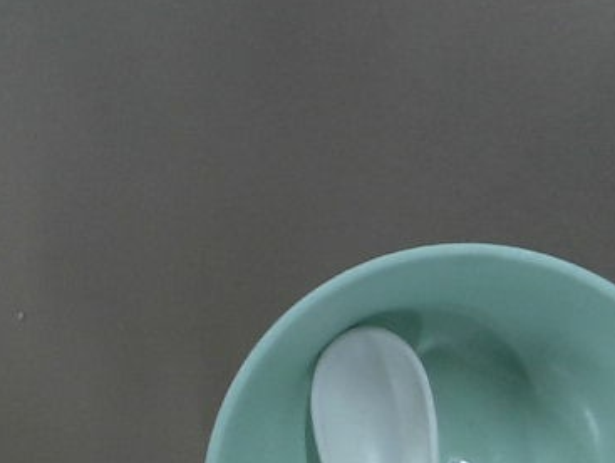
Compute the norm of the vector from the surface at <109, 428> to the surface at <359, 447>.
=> 96 millimetres
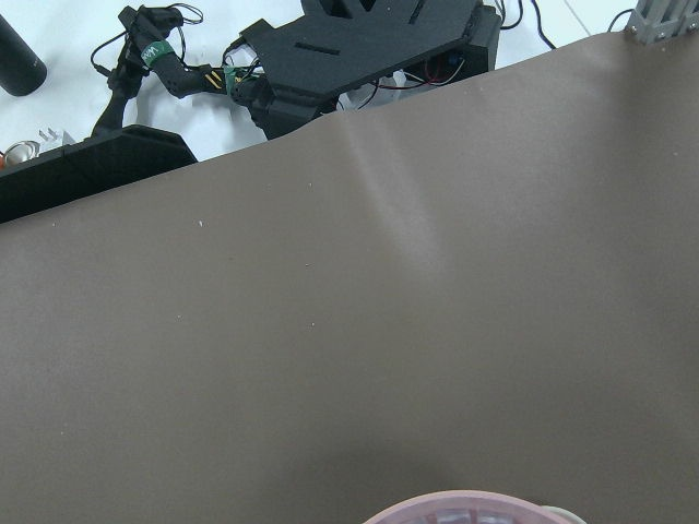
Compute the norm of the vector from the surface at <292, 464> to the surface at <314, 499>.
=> 30 millimetres
